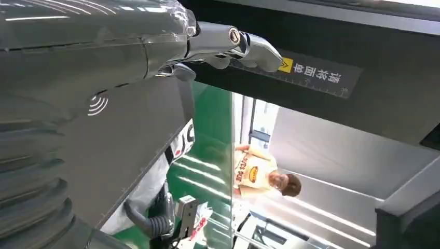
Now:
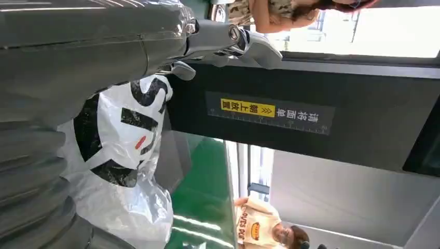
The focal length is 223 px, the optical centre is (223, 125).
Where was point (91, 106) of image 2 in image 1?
hidden
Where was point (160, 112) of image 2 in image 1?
hidden
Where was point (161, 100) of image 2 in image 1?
hidden
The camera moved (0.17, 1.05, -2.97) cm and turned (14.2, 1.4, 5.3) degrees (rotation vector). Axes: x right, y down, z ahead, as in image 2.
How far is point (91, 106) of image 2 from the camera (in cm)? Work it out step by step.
Match in image 1: hidden, so can't triangulate
Estimated depth ≈ 20.5 cm
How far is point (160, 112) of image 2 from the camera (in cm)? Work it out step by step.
Match in image 1: hidden, so can't triangulate
Estimated depth ≈ 28.9 cm
